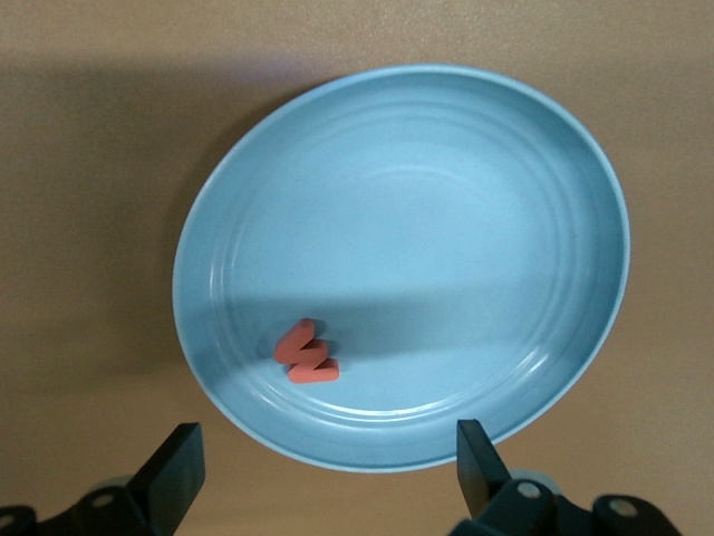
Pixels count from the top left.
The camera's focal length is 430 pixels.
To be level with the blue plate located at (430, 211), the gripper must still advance 3.5 cm.
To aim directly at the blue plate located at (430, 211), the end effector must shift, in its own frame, up.
